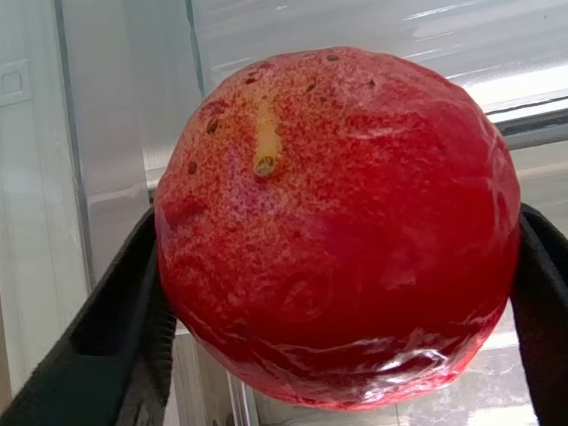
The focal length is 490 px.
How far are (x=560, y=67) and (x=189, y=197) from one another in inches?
6.99

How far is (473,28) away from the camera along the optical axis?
0.592 ft

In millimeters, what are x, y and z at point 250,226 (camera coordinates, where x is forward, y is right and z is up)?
(80, -5, -2)

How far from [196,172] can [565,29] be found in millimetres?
166

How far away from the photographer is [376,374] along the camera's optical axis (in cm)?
8.0

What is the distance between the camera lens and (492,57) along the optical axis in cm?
19.0

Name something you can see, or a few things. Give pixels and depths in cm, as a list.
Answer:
- red fruit (339,232): 7.4 cm

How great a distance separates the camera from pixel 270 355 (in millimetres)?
81

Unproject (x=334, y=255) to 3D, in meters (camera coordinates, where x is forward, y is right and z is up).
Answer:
(0.074, 0.008, -0.006)

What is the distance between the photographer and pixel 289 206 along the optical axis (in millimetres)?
78

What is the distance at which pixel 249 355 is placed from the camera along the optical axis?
0.275 feet

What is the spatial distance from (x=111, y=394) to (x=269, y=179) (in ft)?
0.132

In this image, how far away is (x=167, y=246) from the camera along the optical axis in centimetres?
9.1

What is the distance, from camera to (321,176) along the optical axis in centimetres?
7.8
